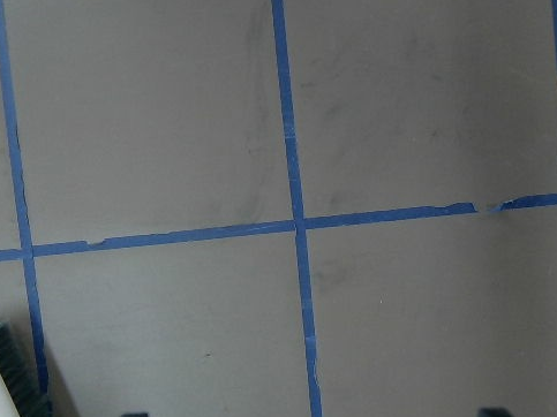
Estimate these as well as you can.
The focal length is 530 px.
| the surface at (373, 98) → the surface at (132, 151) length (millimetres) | 214 |
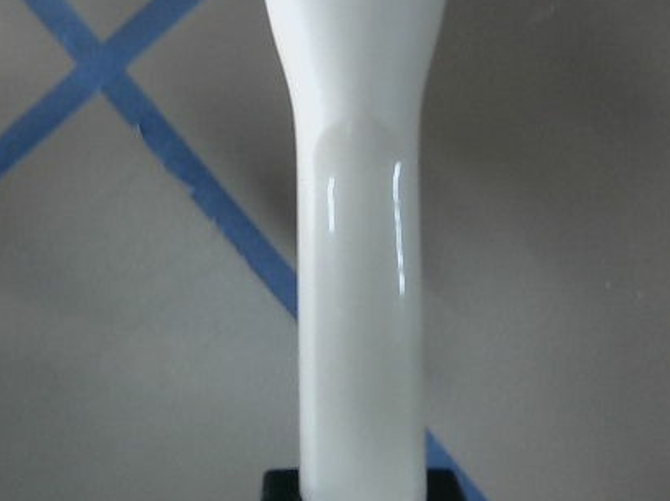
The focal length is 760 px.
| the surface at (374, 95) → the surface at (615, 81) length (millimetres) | 117 |
